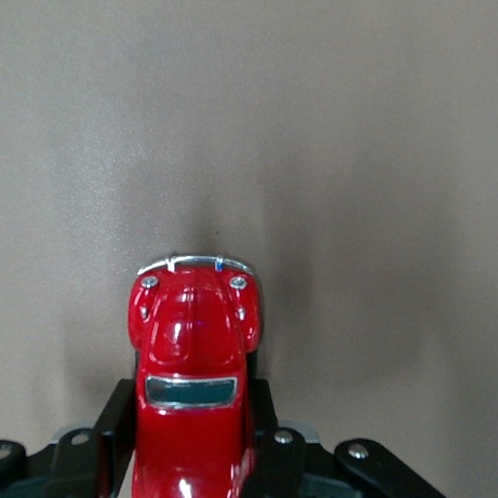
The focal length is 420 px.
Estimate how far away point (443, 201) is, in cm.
15.6
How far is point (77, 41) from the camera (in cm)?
14.9
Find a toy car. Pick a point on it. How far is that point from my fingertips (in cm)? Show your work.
Where the fingertips would meet: at (192, 401), depth: about 16.4 cm
Toy car: at (194, 313), depth: about 13.7 cm
Ahead = object depth - fingertip depth = 13.7 - 16.4 = -2.7 cm
Right of the fingertips: about 0.3 cm
Down from the fingertips: about -3.9 cm
Total distance = sqrt(ahead^2 + right^2 + down^2) = sqrt((-2.7)^2 + 0.3^2 + (-3.9)^2) = 4.8 cm
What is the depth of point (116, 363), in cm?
16.0
